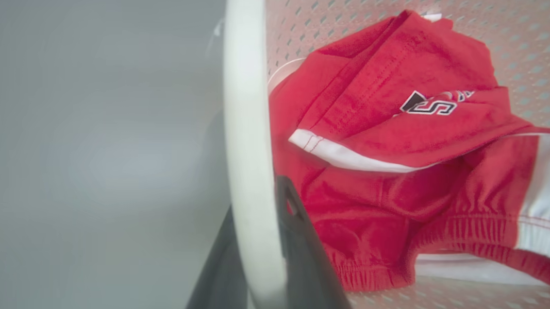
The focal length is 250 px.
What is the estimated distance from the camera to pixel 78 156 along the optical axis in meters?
0.21

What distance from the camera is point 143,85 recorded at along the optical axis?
0.757 ft

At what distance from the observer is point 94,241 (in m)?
0.21

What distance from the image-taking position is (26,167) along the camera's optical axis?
0.20 m

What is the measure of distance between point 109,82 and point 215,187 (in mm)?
134

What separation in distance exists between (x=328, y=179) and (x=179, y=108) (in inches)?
5.94

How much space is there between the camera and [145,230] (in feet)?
0.73

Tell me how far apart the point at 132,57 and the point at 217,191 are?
147 millimetres

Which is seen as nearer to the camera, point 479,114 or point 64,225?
point 479,114

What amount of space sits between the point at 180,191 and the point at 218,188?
0.116 ft

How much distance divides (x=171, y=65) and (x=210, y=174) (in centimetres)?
10.9

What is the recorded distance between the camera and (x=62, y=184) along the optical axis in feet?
0.69

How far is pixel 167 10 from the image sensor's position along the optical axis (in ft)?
0.79

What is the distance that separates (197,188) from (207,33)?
0.15 metres

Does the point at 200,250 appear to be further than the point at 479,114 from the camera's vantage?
Yes

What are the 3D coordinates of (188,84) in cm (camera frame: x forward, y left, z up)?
(24.0, 8.1, 6.6)

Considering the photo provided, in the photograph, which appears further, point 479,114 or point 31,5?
point 31,5

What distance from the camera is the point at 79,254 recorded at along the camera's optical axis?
209 mm

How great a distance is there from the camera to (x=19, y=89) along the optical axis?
20.8 cm

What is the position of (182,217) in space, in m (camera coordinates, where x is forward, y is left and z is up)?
(0.230, 0.086, -0.058)

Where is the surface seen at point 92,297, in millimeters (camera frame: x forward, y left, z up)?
(209, 161, -127)
